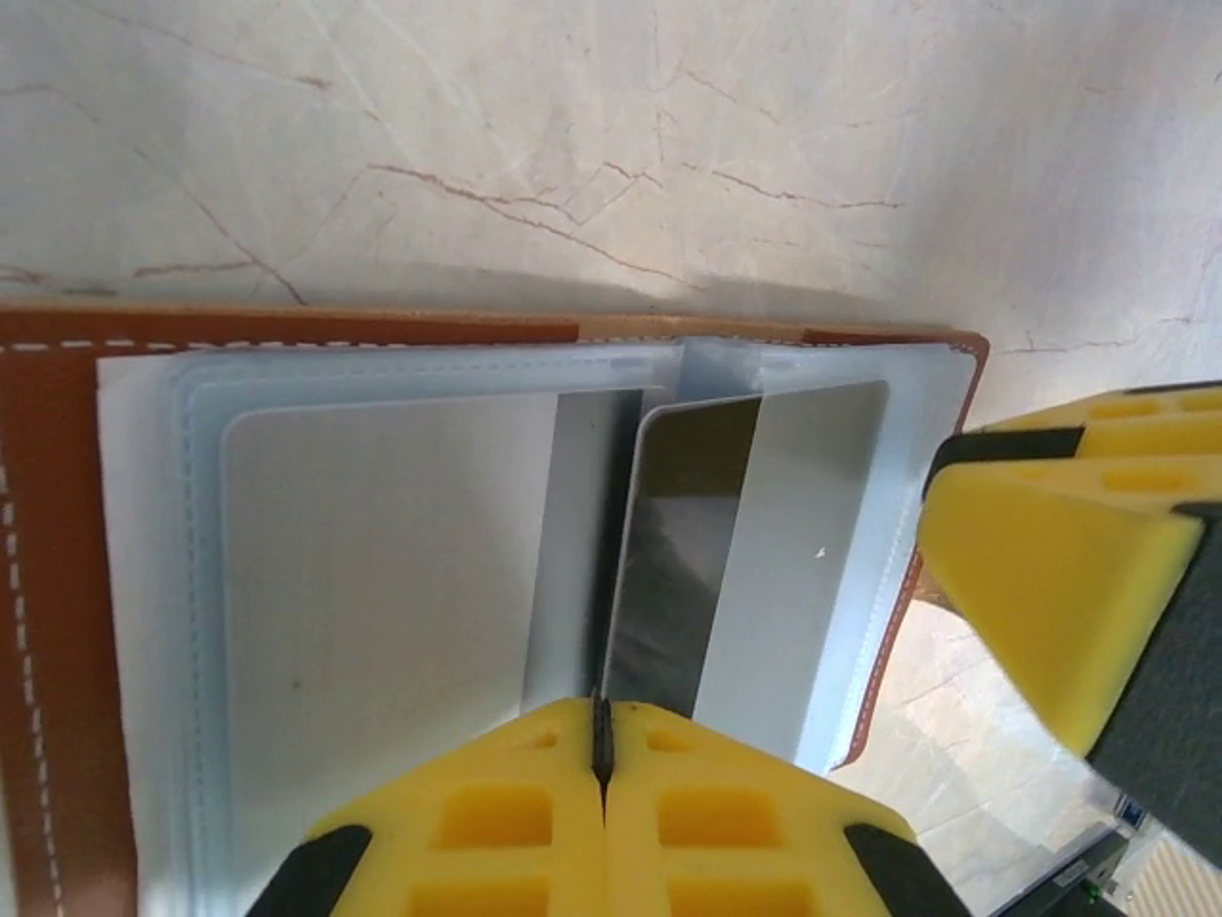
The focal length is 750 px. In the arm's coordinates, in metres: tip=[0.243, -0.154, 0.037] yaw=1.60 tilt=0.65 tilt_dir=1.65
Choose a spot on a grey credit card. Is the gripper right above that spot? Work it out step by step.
Grey credit card: pixel (678, 554)
Going straight down, the gripper lands at: (526, 667)
Offset right in the image ≈ 0.025 m
Offset up in the image ≈ 0.011 m
Image right, in the arm's axes = (cos(yaw), sin(yaw)) = (cos(1.60), sin(1.60)) = (-0.029, 1.000)
Image up, in the arm's axes = (-sin(yaw), cos(yaw)) = (-1.000, -0.029)
Move = offset right * image right + offset up * image up = 0.025 * (-0.029, 1.000) + 0.011 * (-1.000, -0.029) = (-0.012, 0.025) m
New position = tip + move = (0.243, -0.154) + (-0.012, 0.025) = (0.231, -0.129) m
Distance to move = sqrt((-0.012)^2 + 0.025^2) = 0.028 m
Lined up (within 0.02 m)? 0.028 >= 0.02, so no
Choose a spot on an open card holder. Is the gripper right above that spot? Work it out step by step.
Open card holder: pixel (58, 629)
Going straight down, the gripper lands at: (526, 667)
Offset right in the image ≈ -0.048 m
Offset up in the image ≈ 0.028 m
Image right, in the arm's axes = (cos(yaw), sin(yaw)) = (cos(1.60), sin(1.60)) = (-0.029, 1.000)
Image up, in the arm's axes = (-sin(yaw), cos(yaw)) = (-1.000, -0.029)
Move = offset right * image right + offset up * image up = -0.048 * (-0.029, 1.000) + 0.028 * (-1.000, -0.029) = (-0.027, -0.049) m
New position = tip + move = (0.243, -0.154) + (-0.027, -0.049) = (0.216, -0.203) m
Distance to move = sqrt((-0.027)^2 + (-0.049)^2) = 0.056 m
Lined up (within 0.02 m)? 0.056 >= 0.02, so no
